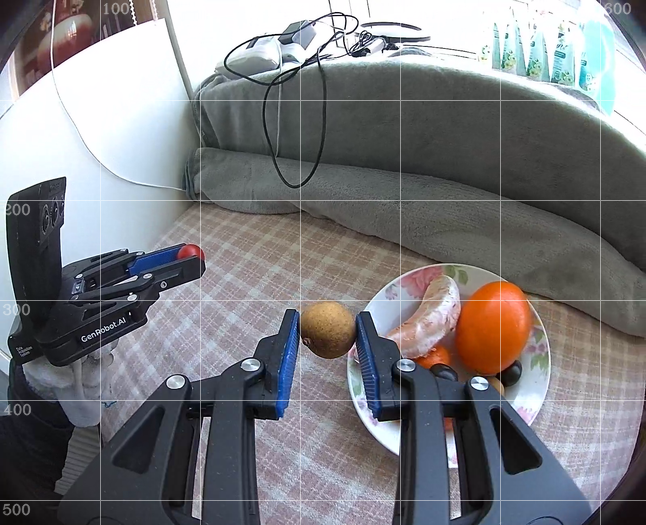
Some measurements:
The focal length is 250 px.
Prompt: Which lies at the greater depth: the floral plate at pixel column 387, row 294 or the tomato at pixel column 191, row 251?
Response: floral plate

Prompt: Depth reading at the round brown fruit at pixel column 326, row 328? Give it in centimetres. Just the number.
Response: 10.5

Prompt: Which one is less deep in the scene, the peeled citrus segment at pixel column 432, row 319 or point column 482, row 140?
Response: peeled citrus segment at pixel column 432, row 319

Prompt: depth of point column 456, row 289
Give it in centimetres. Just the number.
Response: 17.8

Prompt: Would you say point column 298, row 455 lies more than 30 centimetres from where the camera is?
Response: No

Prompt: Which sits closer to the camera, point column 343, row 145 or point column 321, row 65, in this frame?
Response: point column 321, row 65

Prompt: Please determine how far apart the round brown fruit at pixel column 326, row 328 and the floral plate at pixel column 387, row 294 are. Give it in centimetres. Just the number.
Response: 11.8

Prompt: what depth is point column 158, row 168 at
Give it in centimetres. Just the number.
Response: 36.7

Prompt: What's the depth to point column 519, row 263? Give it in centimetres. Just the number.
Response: 20.1

